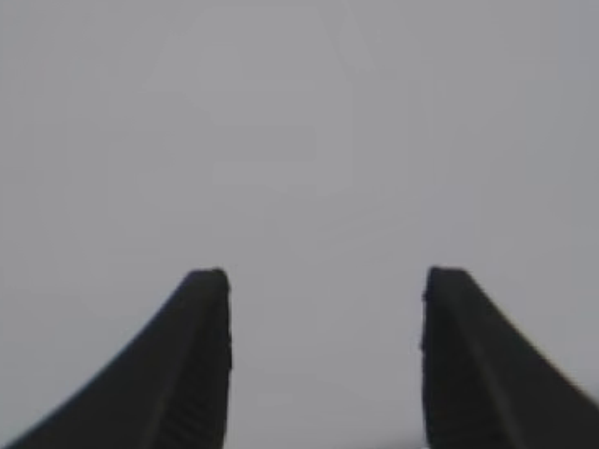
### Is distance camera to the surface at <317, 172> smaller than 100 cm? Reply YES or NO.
YES

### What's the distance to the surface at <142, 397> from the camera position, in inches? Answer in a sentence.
The range from the camera to the surface at <142, 397> is 3.5 in.

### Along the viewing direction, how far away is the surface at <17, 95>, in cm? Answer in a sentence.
The surface at <17, 95> sits 41.1 cm from the camera.

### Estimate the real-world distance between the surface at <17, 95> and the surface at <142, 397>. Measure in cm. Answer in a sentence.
The 3D distance between the surface at <17, 95> and the surface at <142, 397> comes to 35.4 cm.

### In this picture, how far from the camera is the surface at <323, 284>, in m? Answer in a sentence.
The distance from the camera to the surface at <323, 284> is 0.465 m.

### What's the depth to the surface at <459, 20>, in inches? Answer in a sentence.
The depth of the surface at <459, 20> is 15.9 in.

